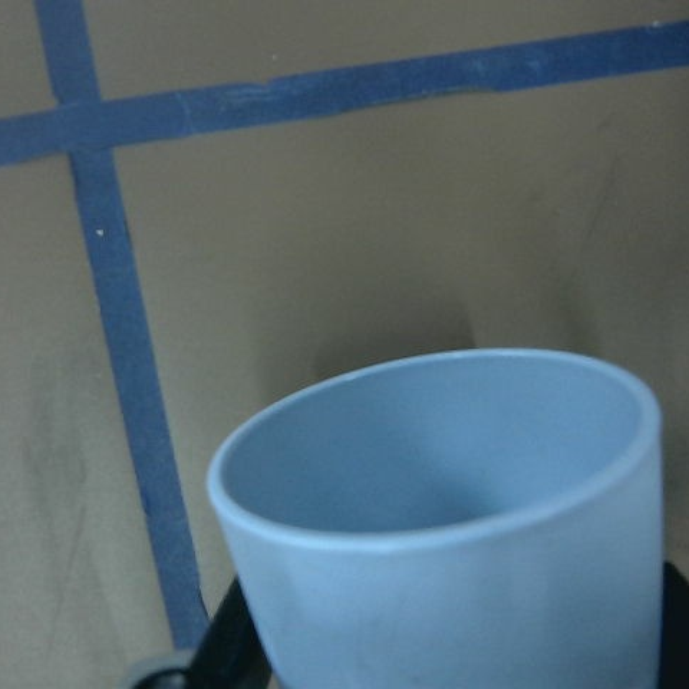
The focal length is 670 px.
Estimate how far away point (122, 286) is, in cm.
15.4
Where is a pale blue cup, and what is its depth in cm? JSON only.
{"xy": [438, 517], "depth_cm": 16.5}
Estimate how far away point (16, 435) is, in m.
0.158
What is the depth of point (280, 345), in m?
0.159
